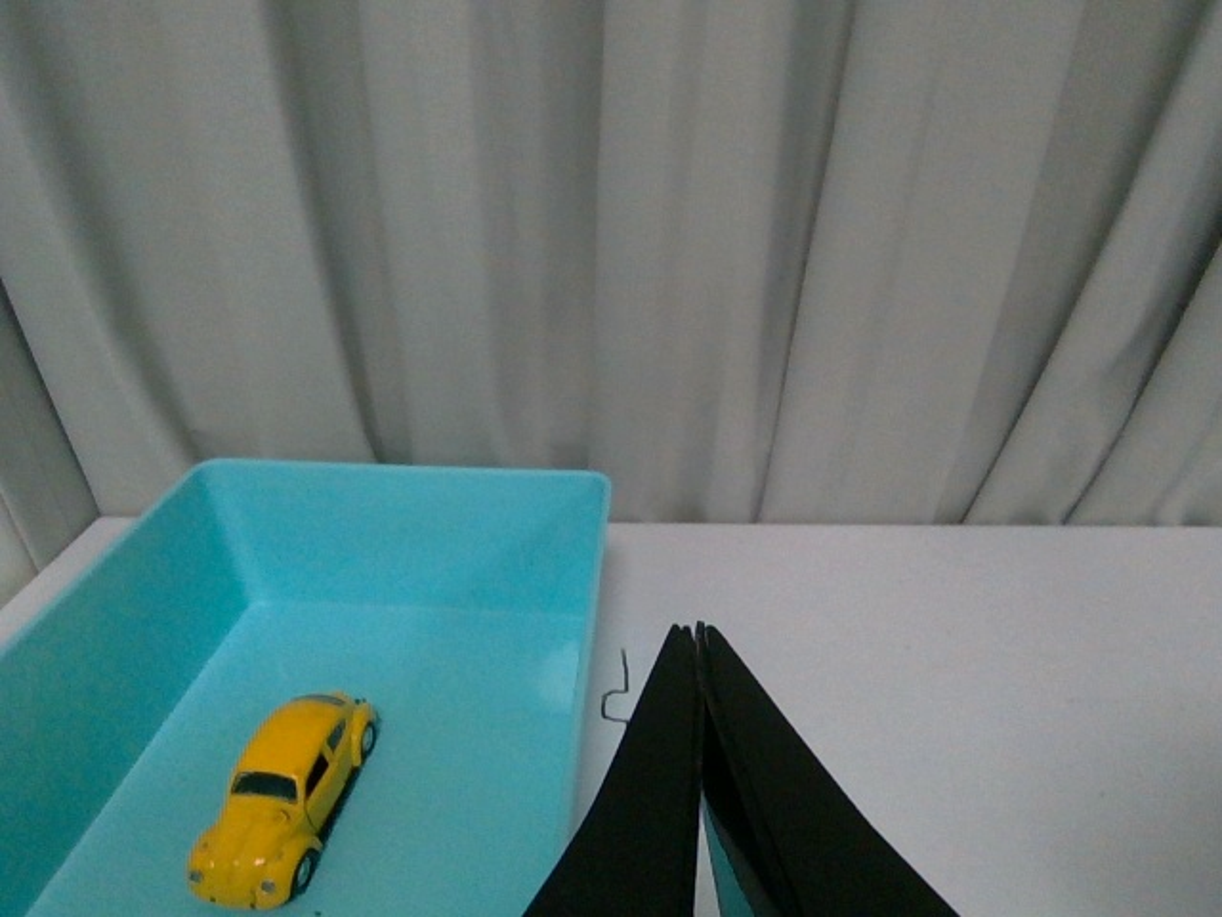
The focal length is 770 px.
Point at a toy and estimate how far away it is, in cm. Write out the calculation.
Position in the image: (256, 858)
Edges: (233, 774), (327, 822)
Apparent size = sqrt((327 - 233)^2 + (822 - 774)^2) = 106 px
Real size: about 4.6 cm
Distance from the camera = focal length * real size / apparent size = 770 * 4.6 / 106 = 33.4 cm
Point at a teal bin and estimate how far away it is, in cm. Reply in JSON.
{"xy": [358, 606], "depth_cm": 48.8}
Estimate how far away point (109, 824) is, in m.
0.355
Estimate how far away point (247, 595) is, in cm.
48.4
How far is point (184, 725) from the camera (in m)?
0.408
